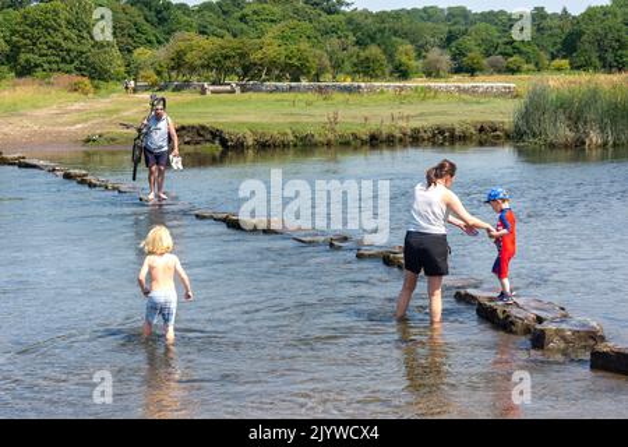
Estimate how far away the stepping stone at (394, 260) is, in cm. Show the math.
Opposite edges: (382, 261), (403, 261)
Real size ≈ 29.6 cm
Size in pixels = 403 − 382 = 21 px
Focal length ≈ 1110 px
Distance from the camera = focal length × real size / size in pixels = 1110 × 29.6 / 21 = 1564.6 cm
